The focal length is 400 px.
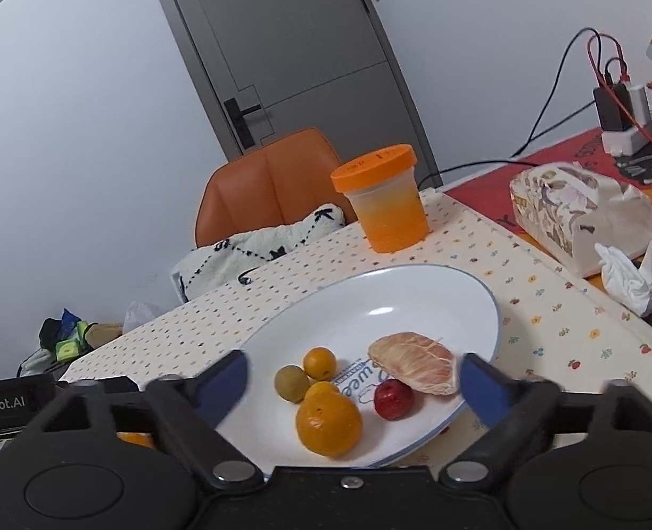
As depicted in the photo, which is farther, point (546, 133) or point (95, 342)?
point (95, 342)

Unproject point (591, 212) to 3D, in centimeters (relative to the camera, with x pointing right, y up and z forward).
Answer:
(19.0, 3.8, 23.9)

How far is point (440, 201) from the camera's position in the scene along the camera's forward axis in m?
0.53

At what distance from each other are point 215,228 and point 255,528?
1038 mm

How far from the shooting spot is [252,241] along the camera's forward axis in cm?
95.2

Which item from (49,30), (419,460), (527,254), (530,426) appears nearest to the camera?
(530,426)

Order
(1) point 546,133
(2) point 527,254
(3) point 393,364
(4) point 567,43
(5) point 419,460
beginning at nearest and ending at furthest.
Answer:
(5) point 419,460 < (3) point 393,364 < (2) point 527,254 < (4) point 567,43 < (1) point 546,133

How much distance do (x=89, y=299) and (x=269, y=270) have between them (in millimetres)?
1639

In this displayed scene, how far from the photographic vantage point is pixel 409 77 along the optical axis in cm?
159.0

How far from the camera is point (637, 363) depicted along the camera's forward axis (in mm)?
166

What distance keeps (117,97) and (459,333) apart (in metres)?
1.82

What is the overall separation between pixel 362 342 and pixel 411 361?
0.08 meters

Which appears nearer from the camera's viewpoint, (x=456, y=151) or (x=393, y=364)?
(x=393, y=364)

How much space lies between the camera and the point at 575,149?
0.52 m

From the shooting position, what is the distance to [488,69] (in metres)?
1.02

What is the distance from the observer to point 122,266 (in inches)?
68.99

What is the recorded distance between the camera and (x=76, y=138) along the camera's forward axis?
1.53 meters

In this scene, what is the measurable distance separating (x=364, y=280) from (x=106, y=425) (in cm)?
28.0

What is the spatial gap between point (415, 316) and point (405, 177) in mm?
189

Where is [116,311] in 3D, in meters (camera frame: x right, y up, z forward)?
(-1.059, -0.232, 1.809)

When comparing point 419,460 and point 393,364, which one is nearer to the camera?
point 419,460

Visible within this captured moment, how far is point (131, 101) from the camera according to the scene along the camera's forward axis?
1534 millimetres

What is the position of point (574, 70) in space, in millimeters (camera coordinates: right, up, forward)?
(551, 440, 689)
